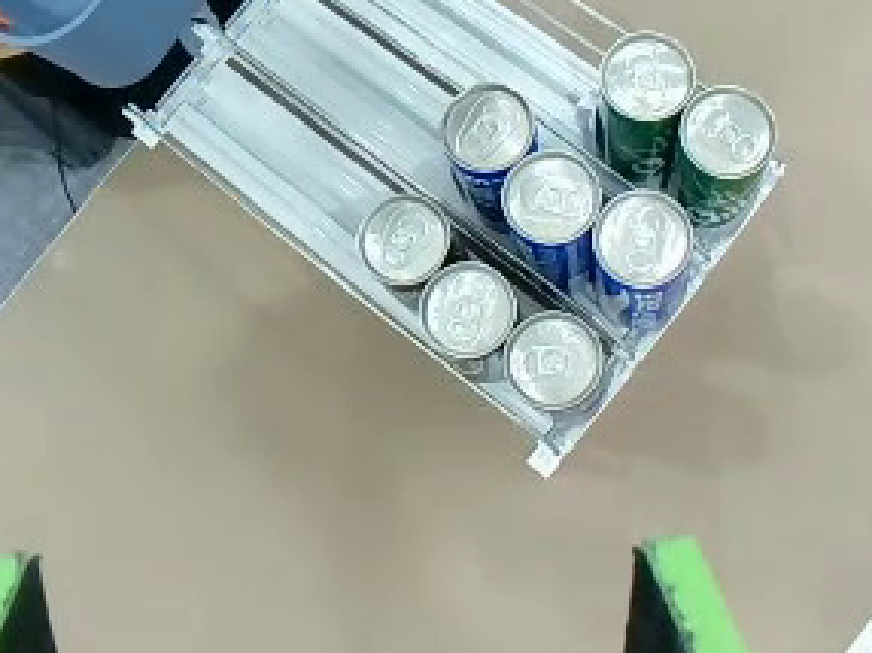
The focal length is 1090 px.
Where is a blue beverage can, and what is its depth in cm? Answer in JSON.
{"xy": [551, 189], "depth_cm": 56.2}
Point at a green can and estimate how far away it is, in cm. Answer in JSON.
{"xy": [645, 68], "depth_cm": 56.8}
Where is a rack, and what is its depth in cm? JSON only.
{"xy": [308, 110], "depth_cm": 75.7}
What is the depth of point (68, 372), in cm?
75.3
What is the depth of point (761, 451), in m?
0.64
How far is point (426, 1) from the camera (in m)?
0.76
